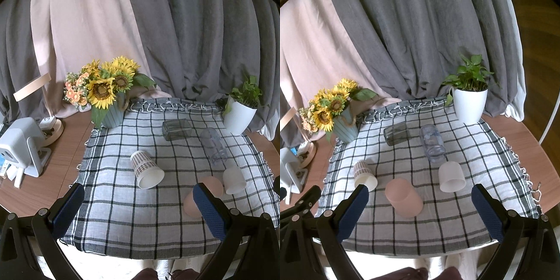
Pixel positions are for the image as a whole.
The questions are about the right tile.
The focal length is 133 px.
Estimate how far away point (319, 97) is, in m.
0.388
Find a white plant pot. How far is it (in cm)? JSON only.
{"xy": [469, 106], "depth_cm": 43.7}
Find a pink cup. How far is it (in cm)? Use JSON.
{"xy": [404, 197], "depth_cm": 24.1}
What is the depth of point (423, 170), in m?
0.400
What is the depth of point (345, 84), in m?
0.418
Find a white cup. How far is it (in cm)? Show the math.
Position in the image: (450, 176)
Edges: (438, 178), (464, 175)
Apparent span = √((464 − 438)² + (178 − 175)²) = 26 px
Physical span ≈ 6.3 cm
Depth = focal length × physical span / apparent span = 133 × 6.3 / 26 = 32.2 cm
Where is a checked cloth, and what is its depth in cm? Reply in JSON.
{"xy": [461, 215], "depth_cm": 28.8}
